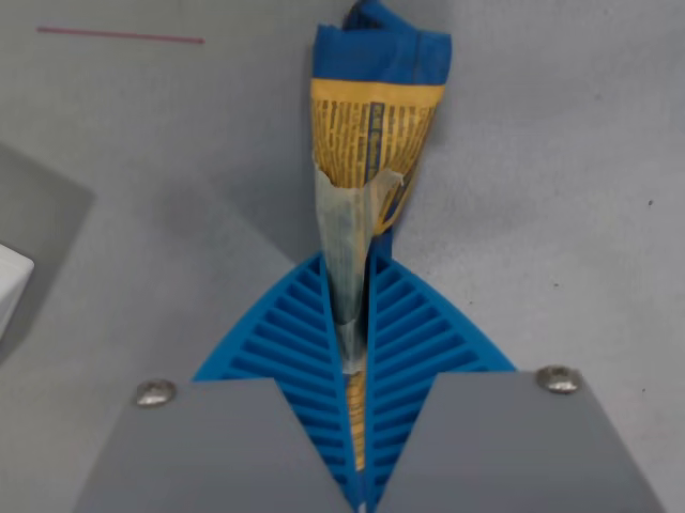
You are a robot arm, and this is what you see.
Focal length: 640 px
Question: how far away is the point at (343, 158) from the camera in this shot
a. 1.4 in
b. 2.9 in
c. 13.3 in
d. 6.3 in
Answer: d

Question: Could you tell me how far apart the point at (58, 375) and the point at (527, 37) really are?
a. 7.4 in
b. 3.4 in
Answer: a

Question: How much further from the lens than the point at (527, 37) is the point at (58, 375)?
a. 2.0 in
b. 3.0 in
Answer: a

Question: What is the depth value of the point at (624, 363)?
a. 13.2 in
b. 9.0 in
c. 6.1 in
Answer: b

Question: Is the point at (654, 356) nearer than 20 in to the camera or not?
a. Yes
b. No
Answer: a

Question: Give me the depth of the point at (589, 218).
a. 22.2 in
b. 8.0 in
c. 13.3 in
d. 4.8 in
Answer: b

